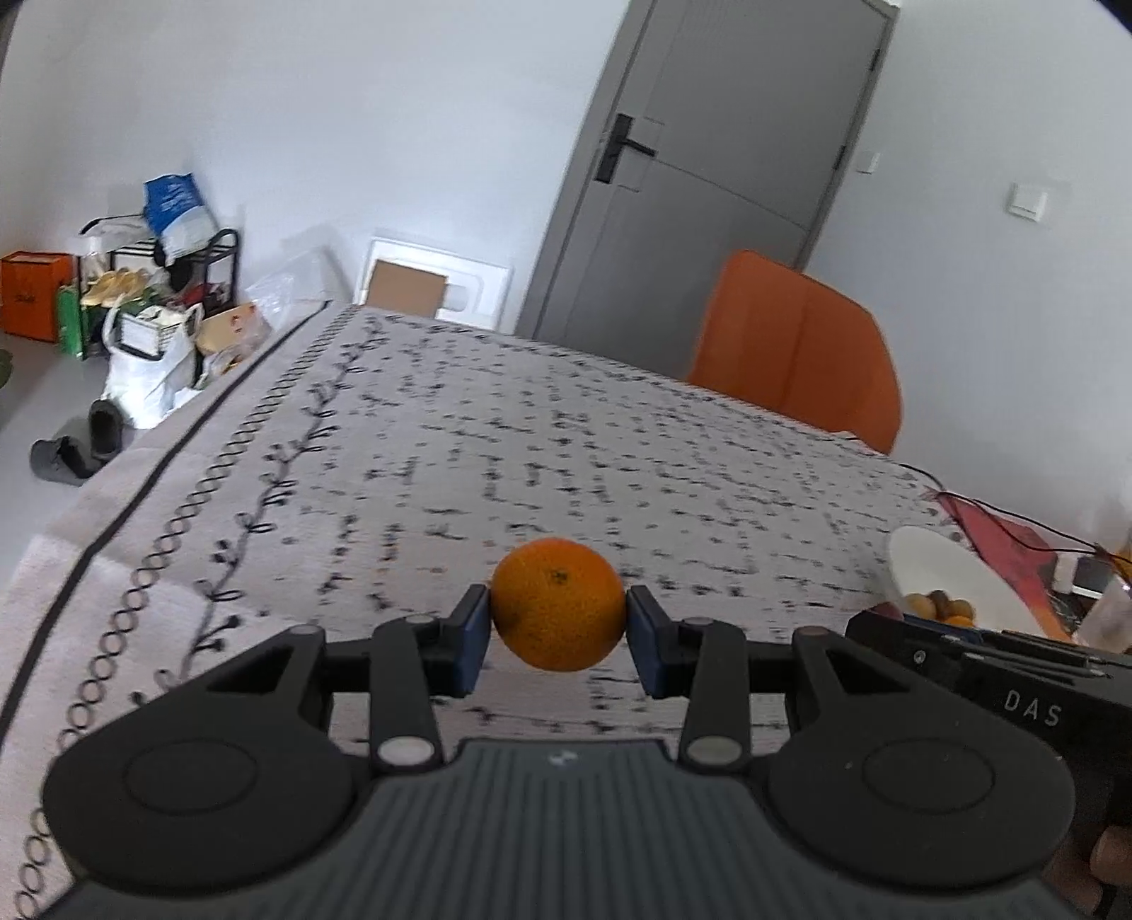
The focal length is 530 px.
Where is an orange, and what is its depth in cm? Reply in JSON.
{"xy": [556, 595], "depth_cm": 13.3}
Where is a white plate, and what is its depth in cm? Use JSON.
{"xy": [925, 563], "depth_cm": 33.0}
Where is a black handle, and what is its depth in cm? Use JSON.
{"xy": [619, 139], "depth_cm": 135.4}
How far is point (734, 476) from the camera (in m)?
0.383
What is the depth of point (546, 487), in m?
0.293
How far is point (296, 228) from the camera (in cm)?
140.8
